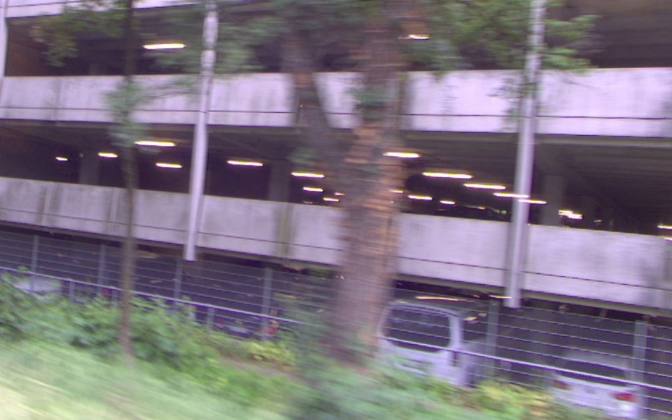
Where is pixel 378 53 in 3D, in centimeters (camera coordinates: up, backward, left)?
(115, -556, -31)

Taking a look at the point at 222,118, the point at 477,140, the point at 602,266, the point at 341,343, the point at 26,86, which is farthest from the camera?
the point at 26,86

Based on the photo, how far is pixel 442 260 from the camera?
14.5 m

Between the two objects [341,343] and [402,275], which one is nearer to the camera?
[341,343]

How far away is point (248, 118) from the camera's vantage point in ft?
54.0

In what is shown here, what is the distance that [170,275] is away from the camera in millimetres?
17427

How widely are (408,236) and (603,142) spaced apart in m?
3.98

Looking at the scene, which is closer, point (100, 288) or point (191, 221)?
point (191, 221)

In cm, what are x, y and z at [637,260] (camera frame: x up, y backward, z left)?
(-86, -1320, -523)

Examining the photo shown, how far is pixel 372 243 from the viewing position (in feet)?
18.3

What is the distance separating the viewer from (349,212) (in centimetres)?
565

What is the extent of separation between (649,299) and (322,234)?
633 cm

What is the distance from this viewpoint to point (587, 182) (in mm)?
20563

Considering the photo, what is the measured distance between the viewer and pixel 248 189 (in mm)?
33299

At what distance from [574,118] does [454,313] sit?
4.42 meters

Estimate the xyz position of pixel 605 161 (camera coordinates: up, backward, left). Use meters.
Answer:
(1.03, -16.63, -5.94)

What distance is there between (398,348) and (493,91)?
5.44 meters

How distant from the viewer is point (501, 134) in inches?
556

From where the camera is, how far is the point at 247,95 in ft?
54.2

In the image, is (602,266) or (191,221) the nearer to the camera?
(602,266)

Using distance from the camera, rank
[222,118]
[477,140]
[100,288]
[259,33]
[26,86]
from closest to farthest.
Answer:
[259,33] → [477,140] → [222,118] → [100,288] → [26,86]

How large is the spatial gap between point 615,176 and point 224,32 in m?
15.7

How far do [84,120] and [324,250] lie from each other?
785 cm
